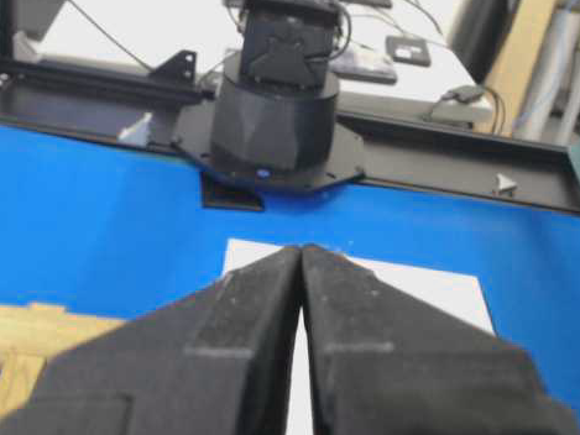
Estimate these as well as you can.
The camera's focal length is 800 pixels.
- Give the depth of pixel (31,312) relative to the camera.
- Roughly 513 mm.
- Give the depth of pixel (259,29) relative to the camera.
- Roughly 694 mm.
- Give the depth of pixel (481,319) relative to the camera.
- Roughly 644 mm.
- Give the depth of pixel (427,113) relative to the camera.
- Roughly 1103 mm.
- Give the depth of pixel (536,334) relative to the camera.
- Roughly 639 mm.
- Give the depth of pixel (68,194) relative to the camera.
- Roughly 710 mm.
